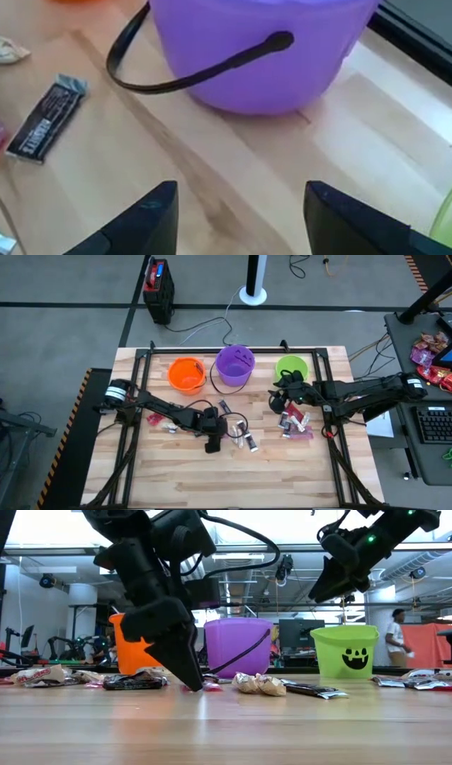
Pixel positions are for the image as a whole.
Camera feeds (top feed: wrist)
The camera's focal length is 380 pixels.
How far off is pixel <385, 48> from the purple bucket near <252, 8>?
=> 22.1 cm
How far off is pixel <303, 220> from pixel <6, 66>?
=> 29.3 cm
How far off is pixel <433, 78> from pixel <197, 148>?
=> 22.4 cm
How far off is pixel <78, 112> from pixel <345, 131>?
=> 22.1 cm
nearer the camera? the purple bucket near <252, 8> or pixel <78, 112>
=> the purple bucket near <252, 8>
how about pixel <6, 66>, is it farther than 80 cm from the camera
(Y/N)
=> N
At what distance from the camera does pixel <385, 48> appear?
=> 37.3 cm
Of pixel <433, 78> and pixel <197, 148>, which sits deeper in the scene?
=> pixel <433, 78>
